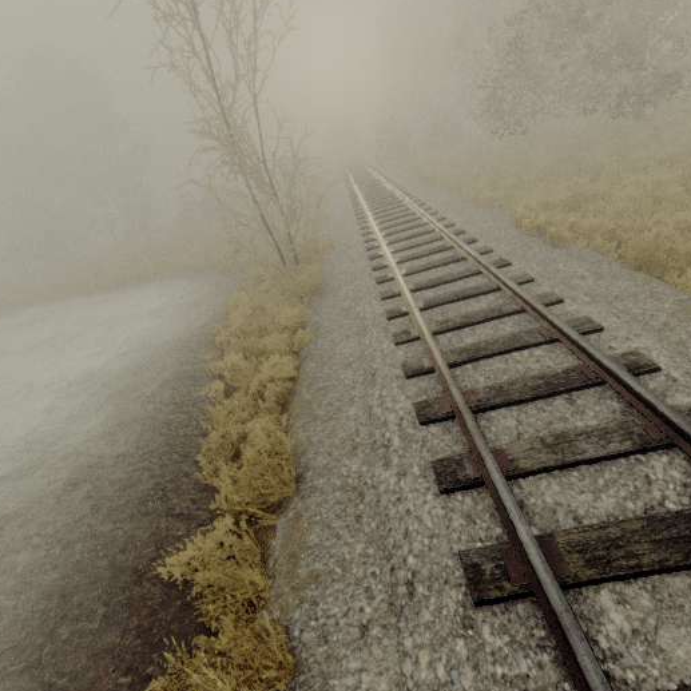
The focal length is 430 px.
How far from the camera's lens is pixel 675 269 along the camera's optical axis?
7.50 meters

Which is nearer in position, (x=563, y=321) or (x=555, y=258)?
(x=563, y=321)

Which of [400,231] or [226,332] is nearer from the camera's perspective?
[226,332]

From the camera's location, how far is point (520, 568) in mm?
3127

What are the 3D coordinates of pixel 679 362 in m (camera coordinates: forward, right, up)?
(4.64, 3.44, -0.16)

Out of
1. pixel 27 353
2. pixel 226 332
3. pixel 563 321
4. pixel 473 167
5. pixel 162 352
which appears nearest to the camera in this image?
pixel 563 321

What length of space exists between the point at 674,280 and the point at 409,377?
4.30 metres

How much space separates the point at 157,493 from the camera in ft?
20.3

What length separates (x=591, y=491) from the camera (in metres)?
3.59

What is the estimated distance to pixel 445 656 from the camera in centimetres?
286

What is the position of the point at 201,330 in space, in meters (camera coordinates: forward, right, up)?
(12.19, -4.21, 0.45)

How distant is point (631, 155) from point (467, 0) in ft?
61.5

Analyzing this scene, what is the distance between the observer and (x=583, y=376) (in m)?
4.75

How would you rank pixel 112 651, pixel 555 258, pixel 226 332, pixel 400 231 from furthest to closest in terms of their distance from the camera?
pixel 400 231, pixel 226 332, pixel 555 258, pixel 112 651

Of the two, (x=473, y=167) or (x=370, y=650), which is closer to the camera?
(x=370, y=650)

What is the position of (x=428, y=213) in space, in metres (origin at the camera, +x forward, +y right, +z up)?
(13.69, 2.62, 4.27)

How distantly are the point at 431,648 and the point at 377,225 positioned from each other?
13129mm

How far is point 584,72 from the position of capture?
707 inches

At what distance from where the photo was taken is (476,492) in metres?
3.86

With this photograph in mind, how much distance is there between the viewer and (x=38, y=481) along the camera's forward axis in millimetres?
7452

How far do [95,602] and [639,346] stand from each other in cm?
678
